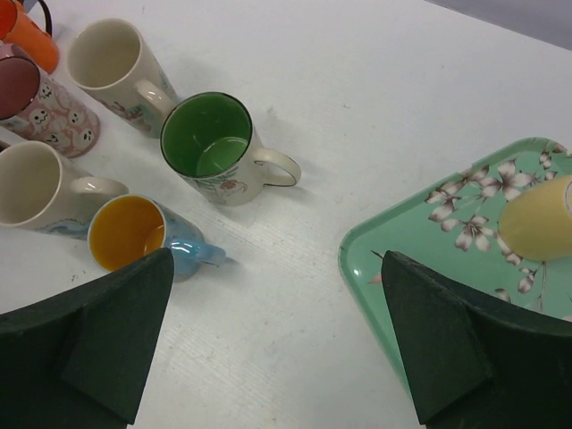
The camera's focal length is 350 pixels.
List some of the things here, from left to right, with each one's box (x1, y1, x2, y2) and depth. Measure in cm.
- orange mug: [0, 0, 59, 73]; 48.7 cm
- white mug: [0, 141, 129, 240]; 41.2 cm
- pink mug: [0, 45, 100, 157]; 41.0 cm
- white mug: [66, 19, 176, 138]; 42.9 cm
- yellow cup: [88, 195, 225, 281]; 41.4 cm
- white mug green interior: [161, 92, 301, 206]; 47.1 cm
- green floral tray: [339, 138, 572, 391]; 42.1 cm
- yellow cup: [499, 175, 572, 261]; 35.6 cm

